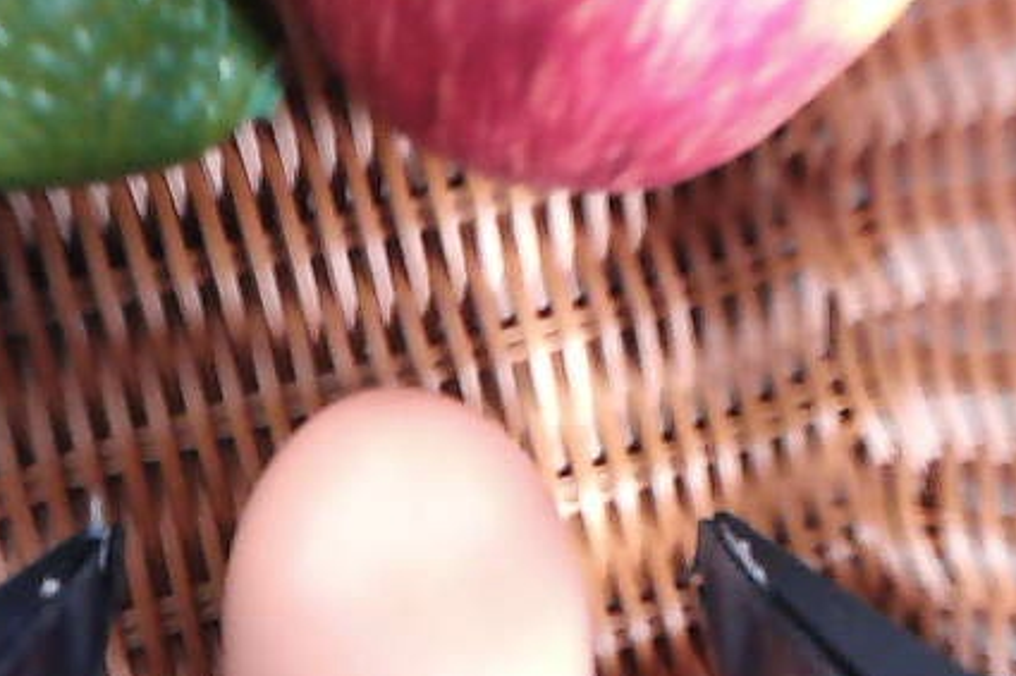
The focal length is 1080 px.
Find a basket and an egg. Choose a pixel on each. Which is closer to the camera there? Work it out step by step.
Basket: at (871, 340), depth: about 15.2 cm
Egg: at (407, 591), depth: about 11.1 cm
Depths: 11.1 < 15.2
Closer to the camera: egg
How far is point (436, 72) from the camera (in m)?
0.10
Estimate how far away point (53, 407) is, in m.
0.15
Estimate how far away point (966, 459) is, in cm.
14.4
